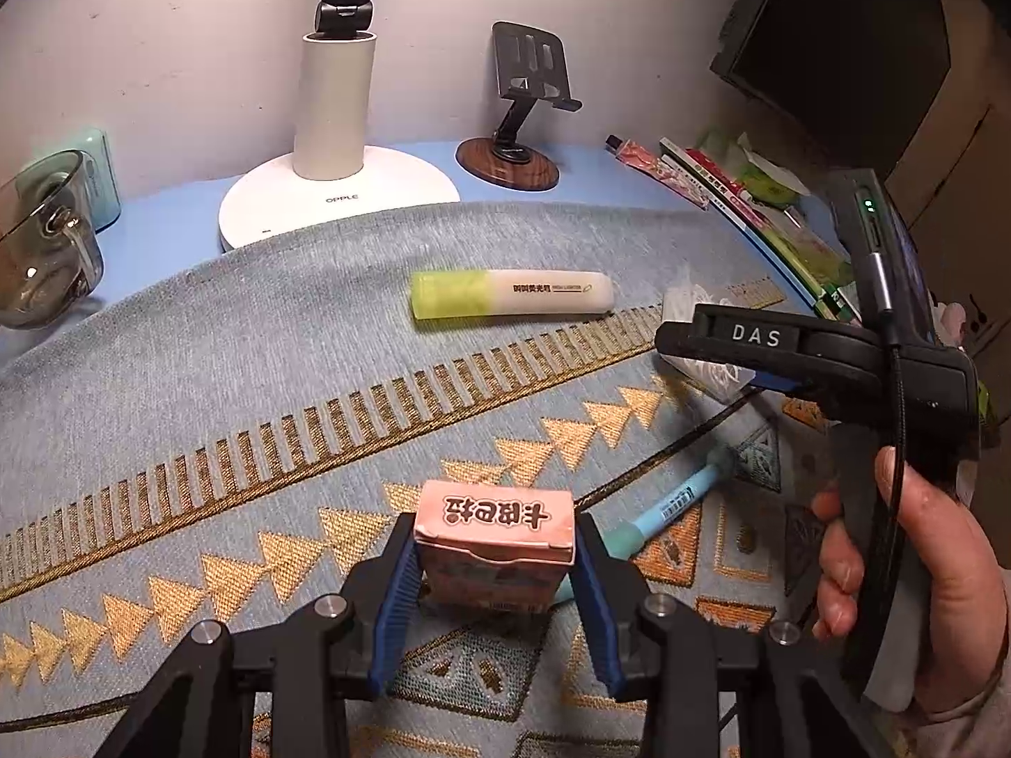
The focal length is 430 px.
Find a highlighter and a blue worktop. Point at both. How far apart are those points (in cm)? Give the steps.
Highlighter: at (510, 294), depth ≈ 21.2 cm
Blue worktop: at (158, 214), depth ≈ 21.2 cm
Gap in the image plane ≈ 26.4 cm
Depth gap = 21.2 − 21.2 = 0.0 cm
Distance = √(gap in the image plane² + depth gap²) = √(26.4² + 0.0²) = 26.4 cm
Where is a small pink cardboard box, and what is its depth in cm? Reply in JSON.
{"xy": [496, 548], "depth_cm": 10.5}
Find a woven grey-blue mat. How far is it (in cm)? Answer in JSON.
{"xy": [228, 367], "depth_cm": 16.9}
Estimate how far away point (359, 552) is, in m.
0.15
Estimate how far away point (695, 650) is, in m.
0.06
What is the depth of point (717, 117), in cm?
43.9
